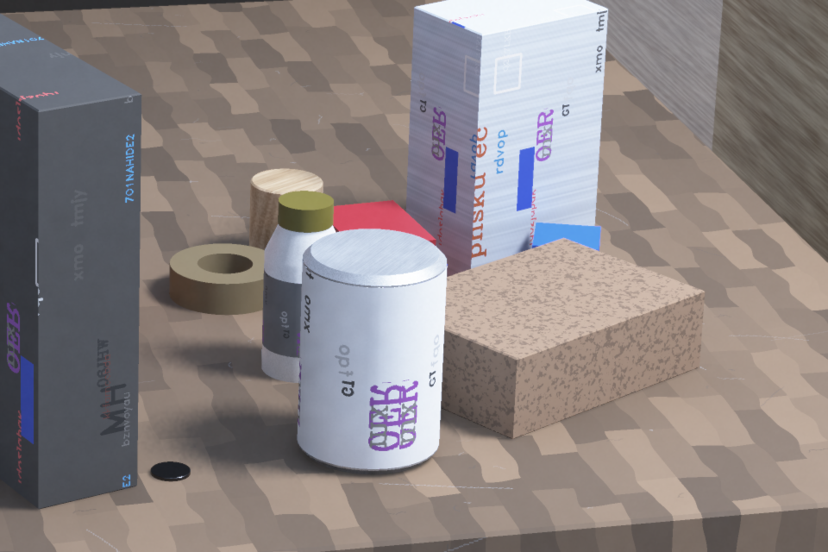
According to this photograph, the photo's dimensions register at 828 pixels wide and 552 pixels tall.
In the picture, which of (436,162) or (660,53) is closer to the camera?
(436,162)

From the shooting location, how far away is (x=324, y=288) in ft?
5.895

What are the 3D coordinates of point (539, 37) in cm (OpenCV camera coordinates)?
(7.2, -13.6, 203.4)

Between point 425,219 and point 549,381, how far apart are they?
22.6 centimetres

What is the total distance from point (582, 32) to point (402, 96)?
0.358 meters

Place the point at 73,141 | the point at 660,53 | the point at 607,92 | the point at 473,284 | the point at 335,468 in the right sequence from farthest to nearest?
1. the point at 660,53
2. the point at 607,92
3. the point at 473,284
4. the point at 335,468
5. the point at 73,141

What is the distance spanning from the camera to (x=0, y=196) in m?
1.747

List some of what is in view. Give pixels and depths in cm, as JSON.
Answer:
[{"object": "coin", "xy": [170, 471], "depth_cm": 181.8}]

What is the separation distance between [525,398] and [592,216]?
0.258 metres

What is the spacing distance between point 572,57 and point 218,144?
32.3 cm

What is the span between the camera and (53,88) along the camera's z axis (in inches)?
68.05

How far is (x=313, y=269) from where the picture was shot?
1802 mm

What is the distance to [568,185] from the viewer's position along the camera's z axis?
2.086m

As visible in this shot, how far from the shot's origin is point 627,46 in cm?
562.8

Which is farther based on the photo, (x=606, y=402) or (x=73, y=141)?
(x=606, y=402)

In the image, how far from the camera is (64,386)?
175.8cm

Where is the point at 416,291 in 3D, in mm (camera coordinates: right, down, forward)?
(1, 8, 1794)

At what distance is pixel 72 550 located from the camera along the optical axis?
173.3 cm
